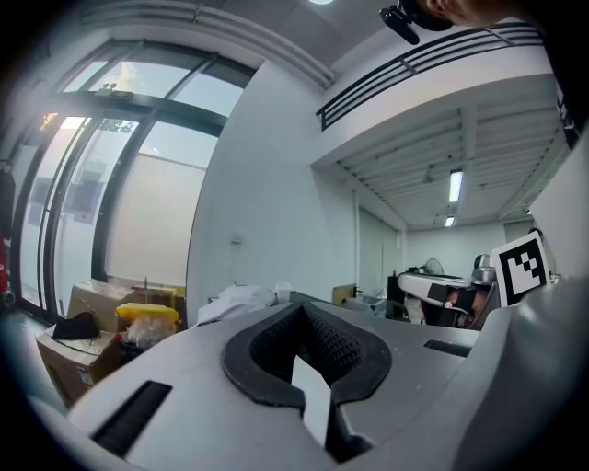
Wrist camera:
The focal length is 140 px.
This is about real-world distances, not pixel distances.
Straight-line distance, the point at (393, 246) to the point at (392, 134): 3.78 m.
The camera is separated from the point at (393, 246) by 4.09 m.
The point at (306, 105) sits 1.92 m from the camera.
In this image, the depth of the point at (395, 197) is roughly 2.85 m.
